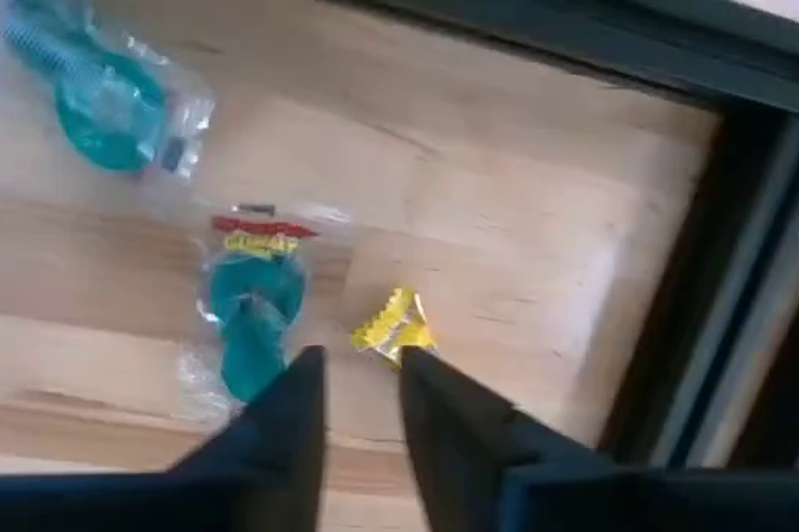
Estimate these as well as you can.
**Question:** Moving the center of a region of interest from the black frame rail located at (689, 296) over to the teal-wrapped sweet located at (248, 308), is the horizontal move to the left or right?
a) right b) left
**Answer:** b) left

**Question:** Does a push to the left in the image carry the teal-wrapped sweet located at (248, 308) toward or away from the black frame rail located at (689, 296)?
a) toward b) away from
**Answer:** b) away from

